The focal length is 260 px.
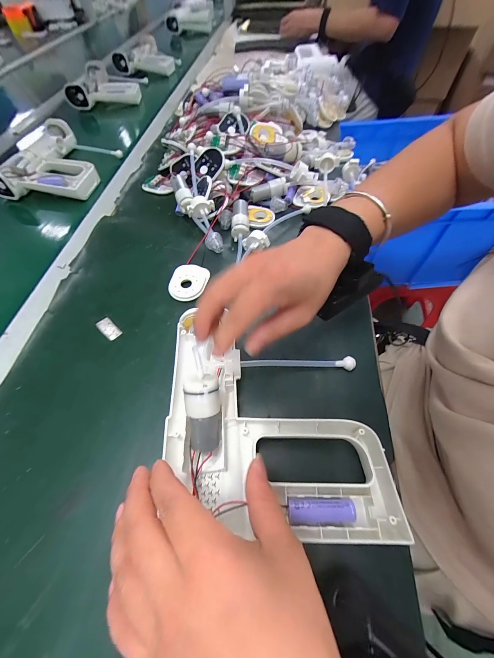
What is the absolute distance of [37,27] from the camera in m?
1.17

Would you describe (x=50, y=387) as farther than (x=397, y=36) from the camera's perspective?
No

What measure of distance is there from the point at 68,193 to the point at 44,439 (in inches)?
16.07

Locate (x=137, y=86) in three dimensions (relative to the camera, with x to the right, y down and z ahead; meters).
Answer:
(-0.298, -0.659, 0.709)

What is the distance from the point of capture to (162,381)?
287 millimetres

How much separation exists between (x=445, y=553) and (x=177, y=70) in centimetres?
126.9

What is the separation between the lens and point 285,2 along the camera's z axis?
1036 mm

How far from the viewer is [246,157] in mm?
423

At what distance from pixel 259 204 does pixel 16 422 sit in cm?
43.6

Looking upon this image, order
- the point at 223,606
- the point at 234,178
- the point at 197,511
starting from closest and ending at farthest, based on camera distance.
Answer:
the point at 223,606 < the point at 197,511 < the point at 234,178

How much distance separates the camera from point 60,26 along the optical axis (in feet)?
3.84

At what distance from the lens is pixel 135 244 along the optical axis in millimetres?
388

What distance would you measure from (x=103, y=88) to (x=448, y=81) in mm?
1807

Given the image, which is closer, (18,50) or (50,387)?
(50,387)

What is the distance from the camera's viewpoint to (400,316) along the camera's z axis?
1.24 meters

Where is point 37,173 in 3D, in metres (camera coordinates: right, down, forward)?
(-0.384, -0.285, 0.478)

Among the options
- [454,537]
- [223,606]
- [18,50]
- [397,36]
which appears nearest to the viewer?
[223,606]

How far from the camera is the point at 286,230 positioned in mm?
418

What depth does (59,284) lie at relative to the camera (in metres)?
0.34

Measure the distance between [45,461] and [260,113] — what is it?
64.1cm

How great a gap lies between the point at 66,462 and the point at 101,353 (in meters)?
0.11

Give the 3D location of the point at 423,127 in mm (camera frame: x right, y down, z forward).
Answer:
(500, -569, 738)

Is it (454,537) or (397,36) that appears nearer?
(454,537)
